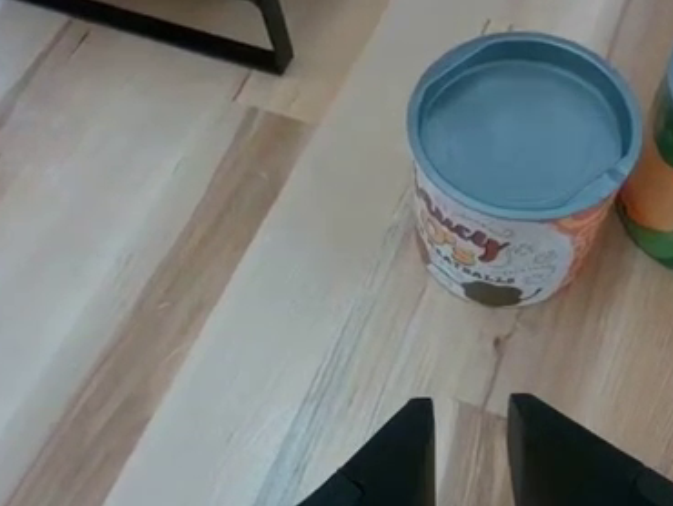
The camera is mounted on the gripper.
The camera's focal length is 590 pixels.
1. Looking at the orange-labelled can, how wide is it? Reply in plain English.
Something like 60 millimeters.
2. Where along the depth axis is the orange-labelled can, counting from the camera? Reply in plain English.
Somewhere near 165 millimeters.
